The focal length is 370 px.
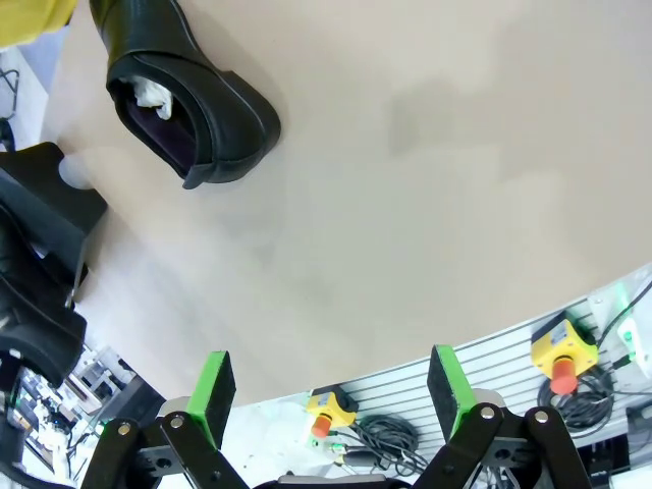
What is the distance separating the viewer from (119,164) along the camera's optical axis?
0.41m

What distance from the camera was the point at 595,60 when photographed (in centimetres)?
18.1

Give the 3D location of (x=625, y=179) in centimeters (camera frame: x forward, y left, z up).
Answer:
(21.5, -23.1, 5.5)

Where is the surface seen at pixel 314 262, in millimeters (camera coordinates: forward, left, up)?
(380, 12, -11)

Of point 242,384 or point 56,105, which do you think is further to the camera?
point 242,384

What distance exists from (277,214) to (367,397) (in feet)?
1.69

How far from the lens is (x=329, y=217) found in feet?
1.12

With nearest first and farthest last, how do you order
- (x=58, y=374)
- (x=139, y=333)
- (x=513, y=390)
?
(x=58, y=374)
(x=513, y=390)
(x=139, y=333)

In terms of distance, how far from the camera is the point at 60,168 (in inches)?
17.33

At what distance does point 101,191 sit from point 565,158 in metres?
0.55

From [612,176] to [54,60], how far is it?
2486mm

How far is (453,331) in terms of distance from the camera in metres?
0.36

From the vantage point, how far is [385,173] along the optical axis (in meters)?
0.30

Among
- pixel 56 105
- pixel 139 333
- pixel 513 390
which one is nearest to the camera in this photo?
pixel 56 105

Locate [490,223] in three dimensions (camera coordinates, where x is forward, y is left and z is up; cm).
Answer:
(28.4, -13.6, 2.3)

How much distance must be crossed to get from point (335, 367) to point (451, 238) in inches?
9.83

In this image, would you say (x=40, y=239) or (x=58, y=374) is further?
(x=40, y=239)

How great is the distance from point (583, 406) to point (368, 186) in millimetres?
539

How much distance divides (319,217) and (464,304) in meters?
0.16

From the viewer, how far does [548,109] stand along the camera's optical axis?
0.22 meters

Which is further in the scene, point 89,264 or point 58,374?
point 89,264

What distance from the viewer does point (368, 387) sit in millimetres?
705

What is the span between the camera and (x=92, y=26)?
31.1cm
